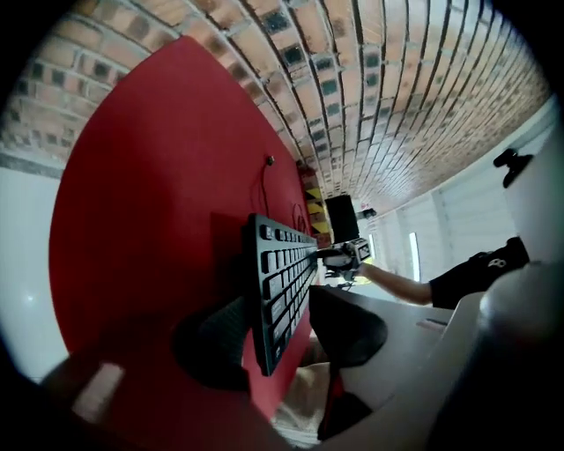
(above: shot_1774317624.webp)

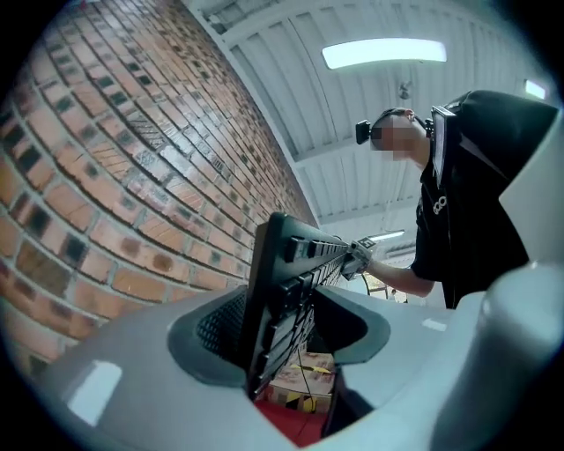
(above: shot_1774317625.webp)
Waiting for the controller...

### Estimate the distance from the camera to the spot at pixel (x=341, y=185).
around 210.0 centimetres

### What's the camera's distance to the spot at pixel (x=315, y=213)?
around 225.2 centimetres

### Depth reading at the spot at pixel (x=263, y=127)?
around 88.8 centimetres

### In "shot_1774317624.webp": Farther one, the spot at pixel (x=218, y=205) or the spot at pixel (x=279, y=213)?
the spot at pixel (x=279, y=213)

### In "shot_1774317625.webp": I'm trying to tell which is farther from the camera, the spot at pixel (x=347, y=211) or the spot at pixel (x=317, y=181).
the spot at pixel (x=347, y=211)

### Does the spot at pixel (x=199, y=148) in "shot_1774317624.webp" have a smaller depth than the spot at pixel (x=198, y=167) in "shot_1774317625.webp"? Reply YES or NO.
YES

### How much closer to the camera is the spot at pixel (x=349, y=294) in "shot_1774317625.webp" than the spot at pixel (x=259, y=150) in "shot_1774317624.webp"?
15.6 centimetres

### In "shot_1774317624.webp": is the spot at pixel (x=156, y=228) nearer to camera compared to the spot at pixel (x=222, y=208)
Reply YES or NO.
YES

